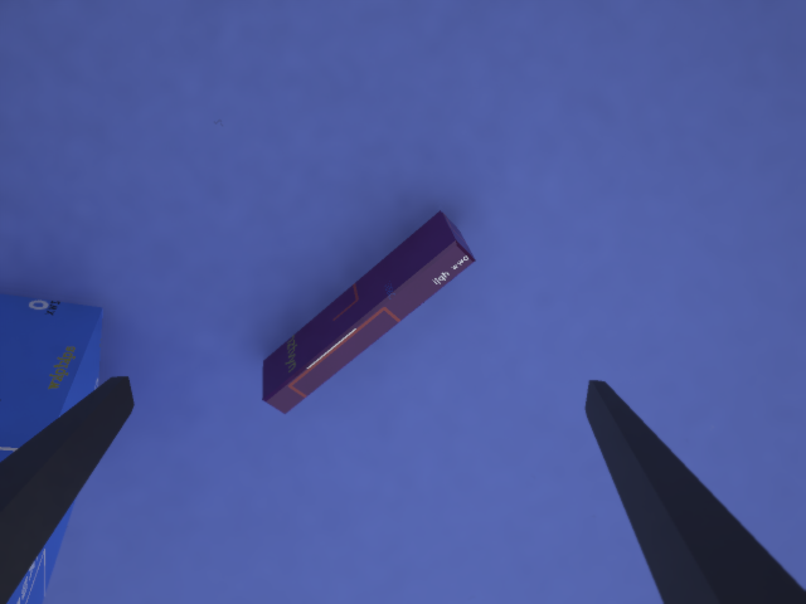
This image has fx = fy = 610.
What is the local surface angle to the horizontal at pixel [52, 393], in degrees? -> 90 degrees
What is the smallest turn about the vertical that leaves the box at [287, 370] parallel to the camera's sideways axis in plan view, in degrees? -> 40 degrees
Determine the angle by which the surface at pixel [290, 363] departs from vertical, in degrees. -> 0 degrees
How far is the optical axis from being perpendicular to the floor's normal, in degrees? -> 55 degrees
